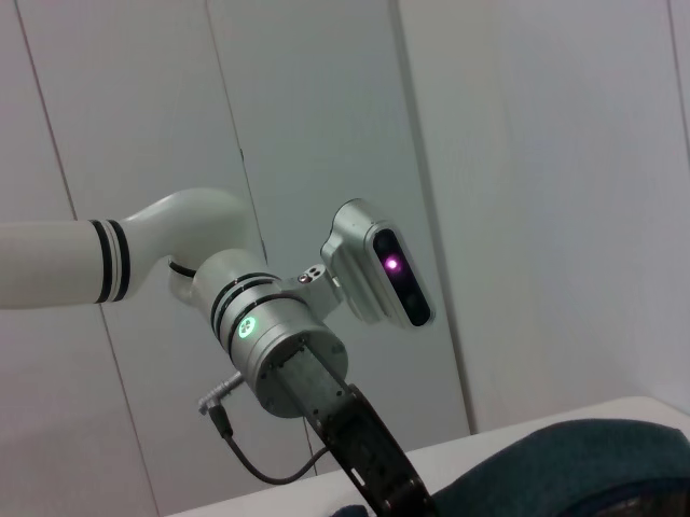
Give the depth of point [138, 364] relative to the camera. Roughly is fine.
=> about 139 cm
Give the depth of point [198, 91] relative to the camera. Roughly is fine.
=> about 130 cm
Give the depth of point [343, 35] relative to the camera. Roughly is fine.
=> about 127 cm
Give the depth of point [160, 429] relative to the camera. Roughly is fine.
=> about 142 cm
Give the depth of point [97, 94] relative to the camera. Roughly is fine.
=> about 129 cm
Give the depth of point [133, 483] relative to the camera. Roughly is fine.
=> about 144 cm
